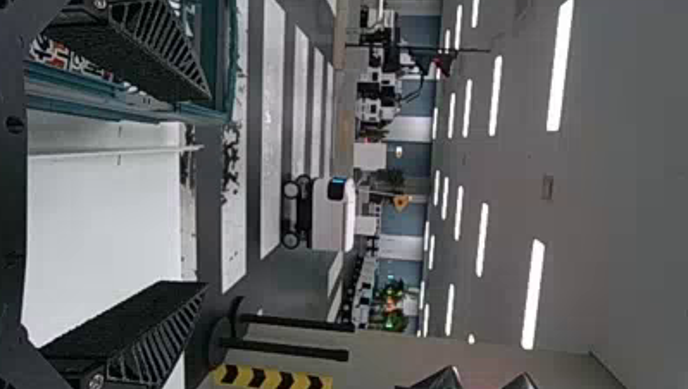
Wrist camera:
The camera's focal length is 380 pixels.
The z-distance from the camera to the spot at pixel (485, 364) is 2.70 metres.
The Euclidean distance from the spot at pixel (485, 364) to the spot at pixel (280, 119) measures 2.67 metres.
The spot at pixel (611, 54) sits 2.86 metres from the camera.
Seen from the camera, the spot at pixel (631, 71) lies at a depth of 2.60 metres.
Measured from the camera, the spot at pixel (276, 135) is 3.46 metres away.
